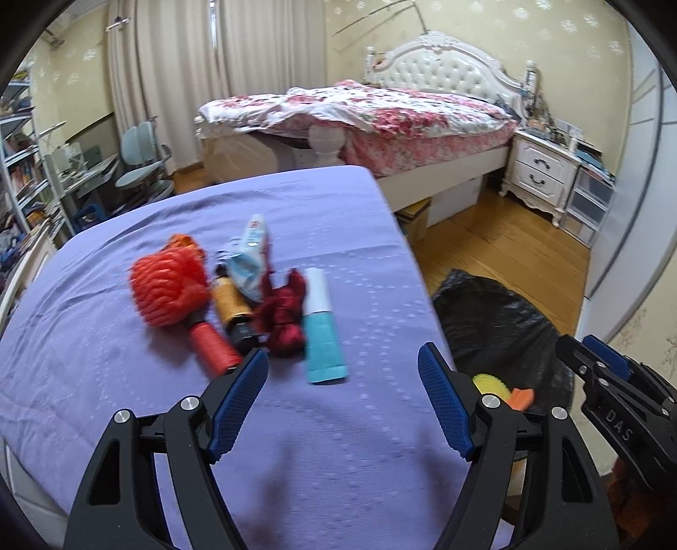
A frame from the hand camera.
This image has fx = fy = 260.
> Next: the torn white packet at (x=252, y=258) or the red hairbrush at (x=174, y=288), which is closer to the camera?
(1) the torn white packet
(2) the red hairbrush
2
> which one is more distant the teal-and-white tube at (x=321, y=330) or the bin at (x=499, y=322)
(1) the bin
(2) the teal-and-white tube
1
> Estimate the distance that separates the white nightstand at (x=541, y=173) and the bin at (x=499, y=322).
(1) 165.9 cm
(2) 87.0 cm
1
